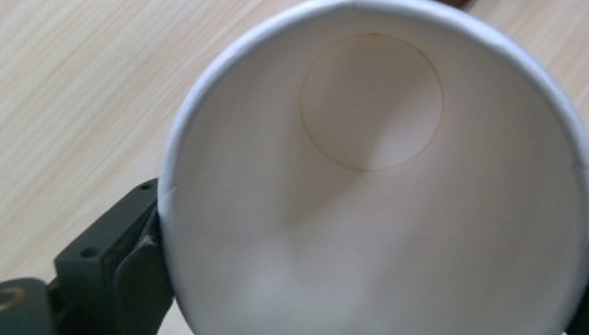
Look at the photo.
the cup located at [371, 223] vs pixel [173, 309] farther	Pixel [173, 309].
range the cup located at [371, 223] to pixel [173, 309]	0.14 metres.
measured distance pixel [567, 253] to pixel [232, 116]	0.07 metres.
